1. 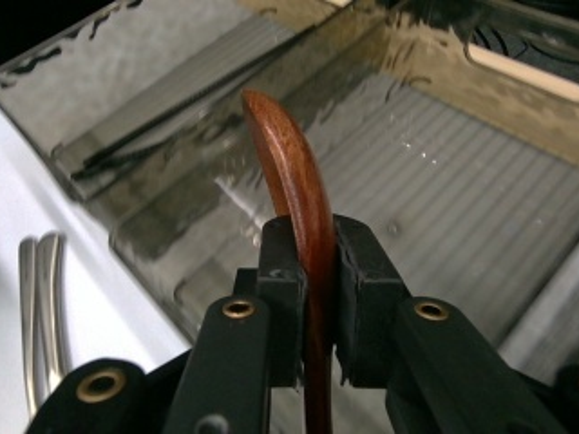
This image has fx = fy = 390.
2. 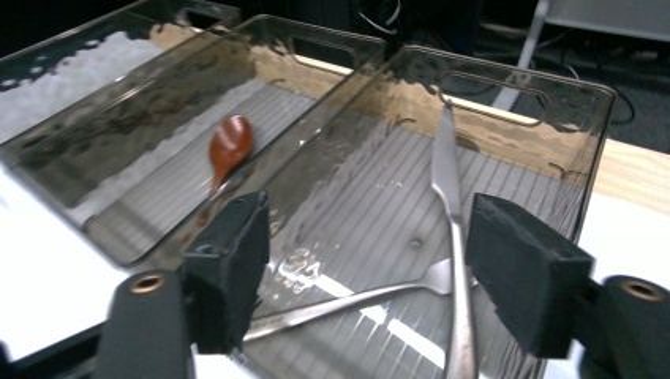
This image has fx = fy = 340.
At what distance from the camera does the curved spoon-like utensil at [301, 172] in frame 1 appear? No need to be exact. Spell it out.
nine centimetres
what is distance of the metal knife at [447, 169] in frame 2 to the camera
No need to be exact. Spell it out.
twenty-eight centimetres
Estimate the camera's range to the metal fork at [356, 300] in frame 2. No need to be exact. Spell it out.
twenty-two centimetres
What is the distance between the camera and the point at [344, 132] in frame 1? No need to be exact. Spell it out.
twenty-nine centimetres
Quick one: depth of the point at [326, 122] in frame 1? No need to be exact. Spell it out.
twenty-eight centimetres
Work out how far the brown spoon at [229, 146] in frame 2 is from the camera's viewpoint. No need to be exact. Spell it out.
thirty-one centimetres
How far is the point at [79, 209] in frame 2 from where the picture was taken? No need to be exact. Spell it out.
thirty centimetres
